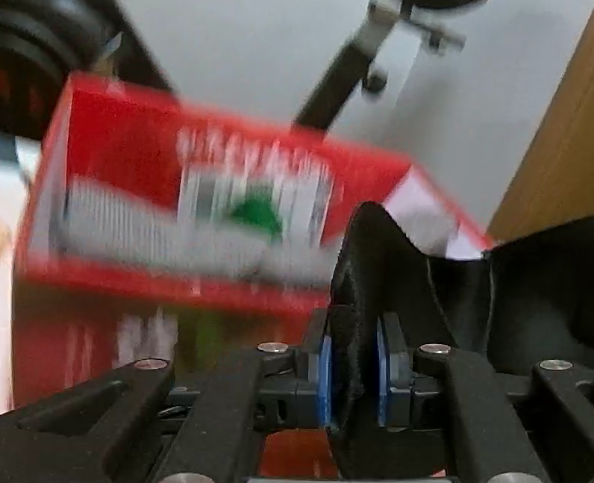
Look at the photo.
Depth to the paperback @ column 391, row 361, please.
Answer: I can't tell, because I don't see any paperback.
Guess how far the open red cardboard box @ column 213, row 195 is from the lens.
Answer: 0.456 m.
